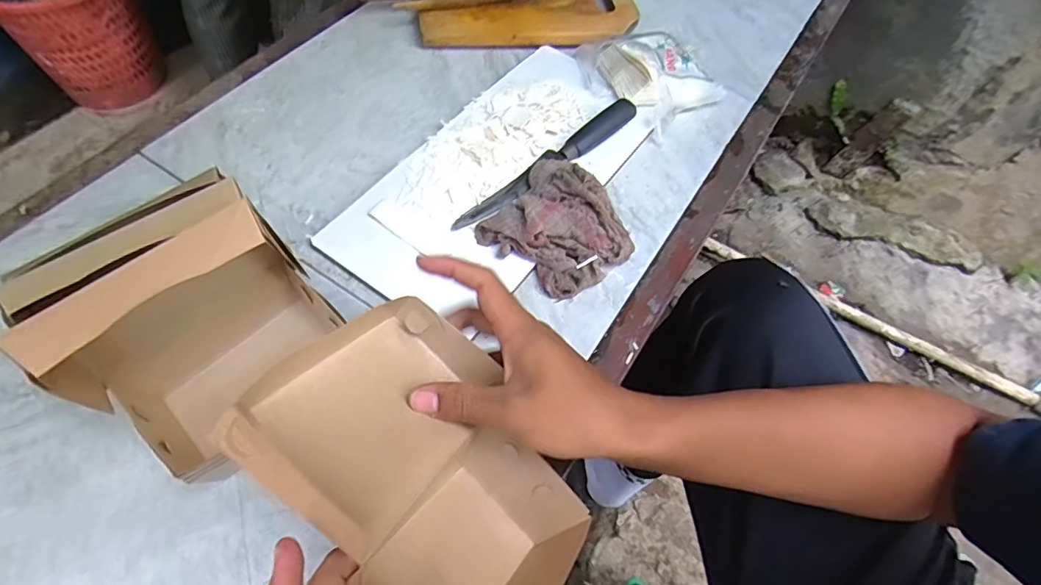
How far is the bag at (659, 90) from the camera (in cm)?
62.8
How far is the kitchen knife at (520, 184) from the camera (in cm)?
55.0
